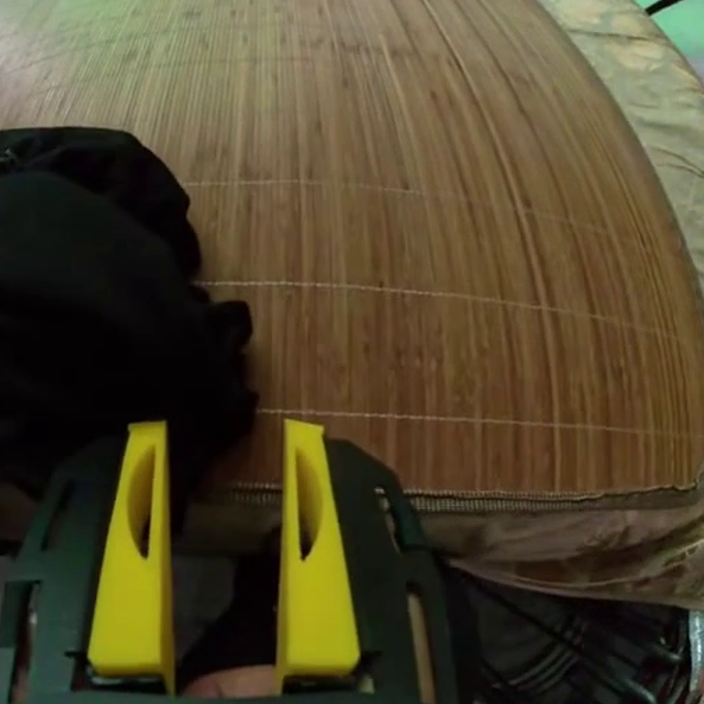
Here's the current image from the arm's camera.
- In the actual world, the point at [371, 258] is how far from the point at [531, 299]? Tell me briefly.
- Taking depth into account, the point at [371, 258] and the point at [531, 299] are 12.5 centimetres apart.
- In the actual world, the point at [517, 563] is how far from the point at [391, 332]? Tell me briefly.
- Taking depth into account, the point at [517, 563] and the point at [391, 332] are 26.2 centimetres apart.
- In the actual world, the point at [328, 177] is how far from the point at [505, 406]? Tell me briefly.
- Taking depth into account, the point at [328, 177] and the point at [505, 406] are 20.6 centimetres apart.
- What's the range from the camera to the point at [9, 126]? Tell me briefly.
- The estimated depth of the point at [9, 126] from the camera is 26.9 centimetres.
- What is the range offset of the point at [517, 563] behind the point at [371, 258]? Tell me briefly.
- The depth of the point at [517, 563] exceeds that of the point at [371, 258] by 5.9 centimetres.
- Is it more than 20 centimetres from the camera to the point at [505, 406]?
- Yes
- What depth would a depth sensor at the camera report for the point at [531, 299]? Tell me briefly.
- In camera coordinates, the point at [531, 299] has a depth of 29.4 centimetres.
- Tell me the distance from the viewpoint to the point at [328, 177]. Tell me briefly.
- The point at [328, 177] is at a depth of 29.5 centimetres.
